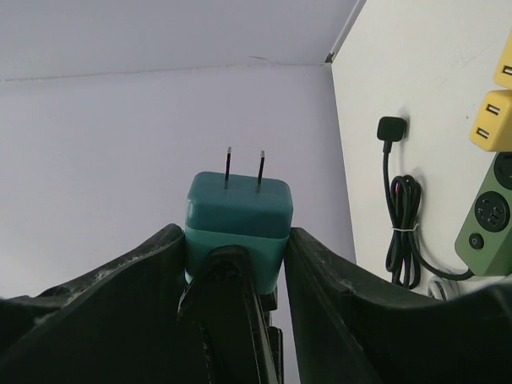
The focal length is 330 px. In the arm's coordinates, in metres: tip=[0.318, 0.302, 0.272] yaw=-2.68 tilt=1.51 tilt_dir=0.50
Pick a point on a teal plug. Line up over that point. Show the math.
Teal plug: pixel (238, 212)
Going straight down, the gripper lands: right of the image
Offset right in the image ≈ 0.008 m (measured parallel to the ground, though from here the point appears left of the landing spot)
Offset up in the image ≈ 0.026 m
Image right, in the arm's axes = (cos(yaw), sin(yaw)) = (cos(-2.68), sin(-2.68)) = (-0.895, -0.445)
Image up, in the arm's axes = (-sin(yaw), cos(yaw)) = (0.445, -0.895)
Move = offset right × image right + offset up × image up = 0.008 × (-0.895, -0.445) + 0.026 × (0.445, -0.895) = (0.004, -0.027) m
New position = tip + move = (0.318, 0.302) + (0.004, -0.027) = (0.322, 0.275) m
Length of the move = √(0.004² + (-0.027)²) = 0.027 m
Already lined up (within 0.02 m)? 0.027 ≥ 0.02, so no
